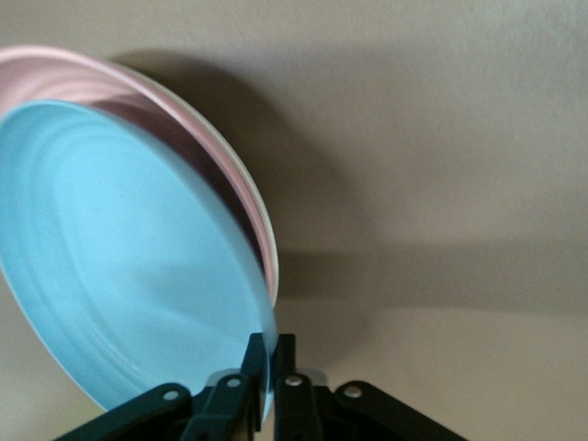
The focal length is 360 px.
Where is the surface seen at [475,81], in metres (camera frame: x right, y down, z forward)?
(0.077, -0.061, 0.152)

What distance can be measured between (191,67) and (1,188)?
0.397 ft

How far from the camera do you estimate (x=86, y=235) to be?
20.5 centimetres

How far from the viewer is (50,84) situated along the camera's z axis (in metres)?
0.18

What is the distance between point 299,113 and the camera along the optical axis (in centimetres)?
17.8

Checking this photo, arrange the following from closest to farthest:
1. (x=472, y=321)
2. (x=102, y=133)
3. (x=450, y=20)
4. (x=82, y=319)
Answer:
(x=450, y=20)
(x=102, y=133)
(x=472, y=321)
(x=82, y=319)

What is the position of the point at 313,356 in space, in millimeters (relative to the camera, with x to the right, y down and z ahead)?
(12, 91, 238)

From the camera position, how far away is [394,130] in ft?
0.55

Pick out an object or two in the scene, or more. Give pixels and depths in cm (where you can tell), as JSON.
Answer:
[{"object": "blue plate", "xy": [119, 258], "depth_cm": 20.4}, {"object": "pink plate", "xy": [197, 139]}]

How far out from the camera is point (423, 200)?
0.18 m

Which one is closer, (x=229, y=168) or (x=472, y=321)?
(x=229, y=168)

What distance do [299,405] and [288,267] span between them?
11.7 cm

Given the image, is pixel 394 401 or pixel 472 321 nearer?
pixel 394 401

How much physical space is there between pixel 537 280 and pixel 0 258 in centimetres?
29.3

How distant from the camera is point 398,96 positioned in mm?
162

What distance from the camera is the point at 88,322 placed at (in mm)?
226

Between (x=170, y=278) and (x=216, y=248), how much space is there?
0.136 ft

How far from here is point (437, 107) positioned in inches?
6.29
